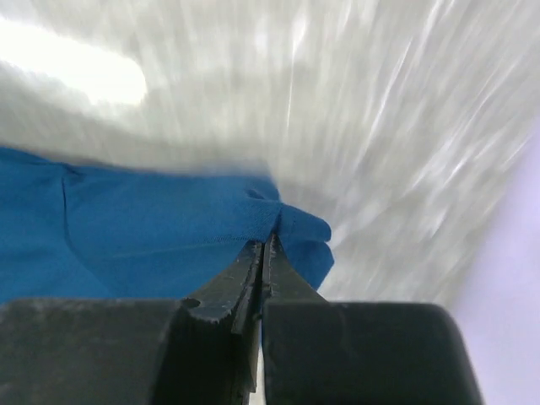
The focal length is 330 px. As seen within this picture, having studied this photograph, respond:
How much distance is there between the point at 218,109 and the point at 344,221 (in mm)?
156

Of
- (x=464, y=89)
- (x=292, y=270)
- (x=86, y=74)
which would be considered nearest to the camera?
(x=292, y=270)

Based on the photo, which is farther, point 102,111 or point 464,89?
point 464,89

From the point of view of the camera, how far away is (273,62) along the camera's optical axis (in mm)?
278

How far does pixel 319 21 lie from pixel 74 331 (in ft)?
0.986

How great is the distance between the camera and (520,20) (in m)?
0.310

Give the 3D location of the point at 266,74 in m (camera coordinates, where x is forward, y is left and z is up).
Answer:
(0.279, 0.009, 0.107)

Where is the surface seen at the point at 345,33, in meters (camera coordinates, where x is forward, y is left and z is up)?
(0.283, -0.059, 0.144)

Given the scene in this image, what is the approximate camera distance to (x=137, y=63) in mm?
260

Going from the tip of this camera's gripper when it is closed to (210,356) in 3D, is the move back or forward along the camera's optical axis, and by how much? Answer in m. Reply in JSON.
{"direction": "back", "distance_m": 0.098}

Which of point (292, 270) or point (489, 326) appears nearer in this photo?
point (292, 270)

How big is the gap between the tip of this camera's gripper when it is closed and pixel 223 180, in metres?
0.140

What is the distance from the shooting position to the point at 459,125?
0.321 m

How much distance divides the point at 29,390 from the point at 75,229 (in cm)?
27.6

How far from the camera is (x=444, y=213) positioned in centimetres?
34.0

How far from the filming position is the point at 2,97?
248 millimetres

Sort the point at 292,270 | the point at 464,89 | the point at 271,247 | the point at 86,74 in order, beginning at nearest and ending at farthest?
the point at 292,270, the point at 271,247, the point at 86,74, the point at 464,89

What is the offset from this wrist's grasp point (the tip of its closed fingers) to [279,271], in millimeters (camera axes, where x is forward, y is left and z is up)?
(-50, -6, -3)

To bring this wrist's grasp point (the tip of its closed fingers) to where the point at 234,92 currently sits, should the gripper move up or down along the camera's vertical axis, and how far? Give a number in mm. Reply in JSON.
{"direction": "up", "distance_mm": 110}

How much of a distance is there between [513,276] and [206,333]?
0.387 meters

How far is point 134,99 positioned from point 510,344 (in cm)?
41.1

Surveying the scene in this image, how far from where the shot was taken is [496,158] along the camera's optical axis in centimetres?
33.7

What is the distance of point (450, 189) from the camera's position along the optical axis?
1.099ft

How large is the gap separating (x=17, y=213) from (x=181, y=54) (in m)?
0.187

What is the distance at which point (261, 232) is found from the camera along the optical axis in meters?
0.194

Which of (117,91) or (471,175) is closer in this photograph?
(117,91)

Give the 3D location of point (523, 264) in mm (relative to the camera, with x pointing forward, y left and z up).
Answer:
(328, -248, -64)
